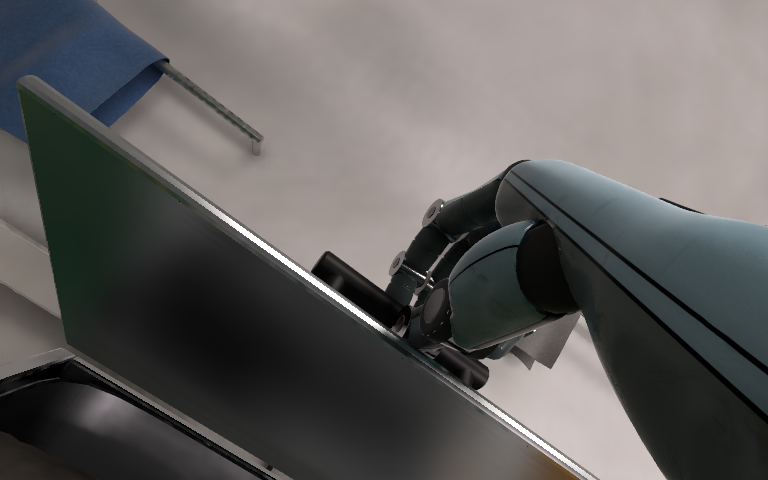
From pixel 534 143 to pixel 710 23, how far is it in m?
0.731

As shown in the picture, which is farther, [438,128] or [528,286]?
[438,128]

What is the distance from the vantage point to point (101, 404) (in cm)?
25.6

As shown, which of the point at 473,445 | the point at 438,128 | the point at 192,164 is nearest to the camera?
the point at 473,445

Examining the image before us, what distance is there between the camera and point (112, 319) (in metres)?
0.204

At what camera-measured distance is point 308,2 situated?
733mm

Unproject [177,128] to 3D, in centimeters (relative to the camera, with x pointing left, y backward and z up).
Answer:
(33.4, -63.7, 18.0)

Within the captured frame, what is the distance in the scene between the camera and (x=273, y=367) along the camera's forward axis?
17.0 cm

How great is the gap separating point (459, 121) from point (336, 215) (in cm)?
32.5

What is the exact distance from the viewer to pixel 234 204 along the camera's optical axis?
0.649 m

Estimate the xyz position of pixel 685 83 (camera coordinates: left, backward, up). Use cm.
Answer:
(-78.3, -102.2, 40.6)

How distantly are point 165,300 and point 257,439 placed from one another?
0.481 ft

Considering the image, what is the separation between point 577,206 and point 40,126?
14.9 cm

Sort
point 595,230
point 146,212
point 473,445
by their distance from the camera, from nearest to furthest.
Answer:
point 595,230, point 146,212, point 473,445

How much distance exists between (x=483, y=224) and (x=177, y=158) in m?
0.604

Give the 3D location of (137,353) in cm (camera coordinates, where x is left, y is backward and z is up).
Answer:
(14.3, -22.8, -6.6)

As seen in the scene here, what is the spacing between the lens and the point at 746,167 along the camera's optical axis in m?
1.054

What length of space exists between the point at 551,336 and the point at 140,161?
71.5 cm

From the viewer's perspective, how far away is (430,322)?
0.453 feet

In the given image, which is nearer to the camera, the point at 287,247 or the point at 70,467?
the point at 70,467

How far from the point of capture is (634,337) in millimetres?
63

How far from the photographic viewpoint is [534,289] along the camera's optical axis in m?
0.102

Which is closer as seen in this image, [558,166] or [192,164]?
[558,166]
